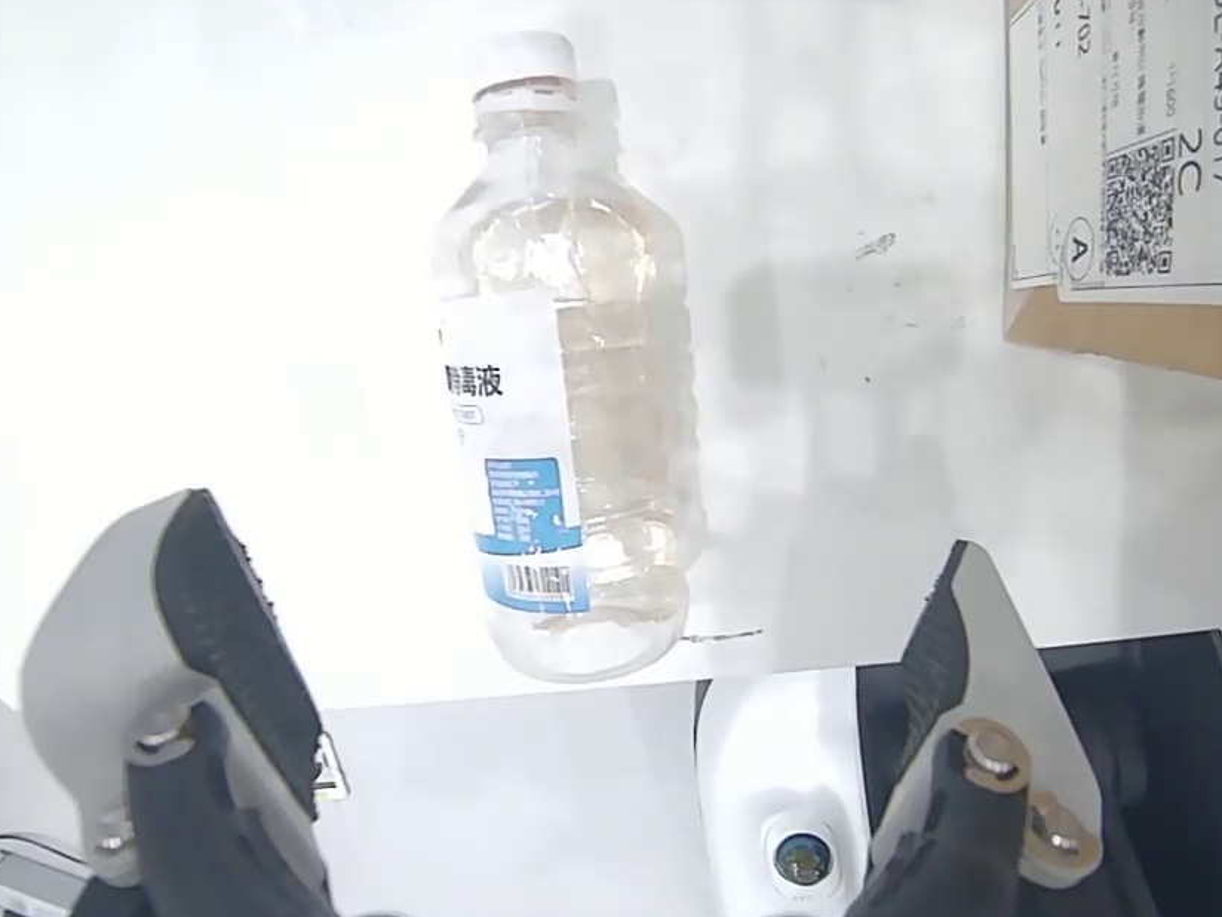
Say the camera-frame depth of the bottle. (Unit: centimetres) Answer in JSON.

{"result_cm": 18.7}

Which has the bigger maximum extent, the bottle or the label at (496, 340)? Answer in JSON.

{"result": "bottle"}

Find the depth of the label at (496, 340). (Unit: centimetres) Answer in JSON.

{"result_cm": 18.6}

